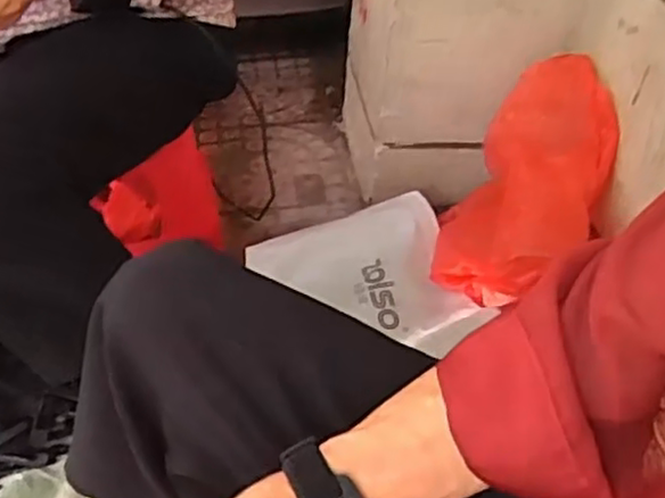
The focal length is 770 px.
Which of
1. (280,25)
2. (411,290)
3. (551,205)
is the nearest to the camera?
(551,205)

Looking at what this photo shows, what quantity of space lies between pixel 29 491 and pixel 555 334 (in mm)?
645

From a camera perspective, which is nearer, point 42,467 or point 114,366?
point 114,366

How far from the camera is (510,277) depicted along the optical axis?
834 mm

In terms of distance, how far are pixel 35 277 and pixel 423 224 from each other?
48.8 centimetres

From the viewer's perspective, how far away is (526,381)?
383 mm

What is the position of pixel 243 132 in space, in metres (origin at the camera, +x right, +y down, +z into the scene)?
(-0.155, -0.201, 1.328)

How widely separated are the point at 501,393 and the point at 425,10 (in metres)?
0.684

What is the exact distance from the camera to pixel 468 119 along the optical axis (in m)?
1.060

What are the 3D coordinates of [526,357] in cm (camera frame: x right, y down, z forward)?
(9.6, 5.4, 38.5)

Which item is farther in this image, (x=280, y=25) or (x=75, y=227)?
(x=280, y=25)

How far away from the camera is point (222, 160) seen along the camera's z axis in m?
1.276

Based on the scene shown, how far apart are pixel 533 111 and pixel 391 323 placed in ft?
0.990

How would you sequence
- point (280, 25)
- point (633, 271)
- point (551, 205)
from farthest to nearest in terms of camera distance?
point (280, 25), point (551, 205), point (633, 271)

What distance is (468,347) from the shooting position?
1.340ft

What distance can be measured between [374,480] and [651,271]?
167 millimetres

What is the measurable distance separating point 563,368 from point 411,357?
0.492 ft

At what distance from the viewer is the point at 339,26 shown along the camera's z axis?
152.1 centimetres

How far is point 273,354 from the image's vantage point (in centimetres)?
47.3

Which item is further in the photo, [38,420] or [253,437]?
[38,420]

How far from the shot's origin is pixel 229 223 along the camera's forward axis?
3.777 feet

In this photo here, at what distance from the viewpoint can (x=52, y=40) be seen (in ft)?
2.331

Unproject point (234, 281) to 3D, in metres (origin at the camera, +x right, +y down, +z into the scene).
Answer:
(-0.063, 0.021, 0.490)
